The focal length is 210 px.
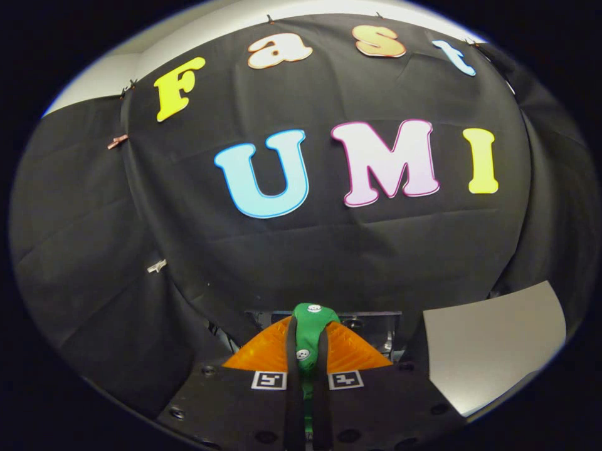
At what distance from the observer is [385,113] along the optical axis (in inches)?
20.90

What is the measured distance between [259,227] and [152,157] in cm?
61.3

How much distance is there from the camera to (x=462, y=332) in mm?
236

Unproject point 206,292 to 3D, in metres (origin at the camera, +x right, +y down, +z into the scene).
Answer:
(-0.493, 0.389, 0.933)

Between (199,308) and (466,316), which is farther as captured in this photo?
(199,308)

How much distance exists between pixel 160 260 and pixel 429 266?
1258 millimetres

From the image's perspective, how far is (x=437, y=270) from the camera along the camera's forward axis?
28.80 inches

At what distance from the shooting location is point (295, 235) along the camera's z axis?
0.744 m

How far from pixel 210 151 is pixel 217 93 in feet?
0.878

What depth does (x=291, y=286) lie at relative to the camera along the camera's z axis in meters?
0.841

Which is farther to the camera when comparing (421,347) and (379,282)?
(379,282)

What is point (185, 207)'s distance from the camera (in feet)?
2.452

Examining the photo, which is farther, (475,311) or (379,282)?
(379,282)

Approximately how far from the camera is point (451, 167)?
0.565 m

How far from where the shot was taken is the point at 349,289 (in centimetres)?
81.1

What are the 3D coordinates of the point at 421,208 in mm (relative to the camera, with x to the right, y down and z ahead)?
(428, -73, 646)

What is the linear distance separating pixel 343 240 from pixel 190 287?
0.815 metres
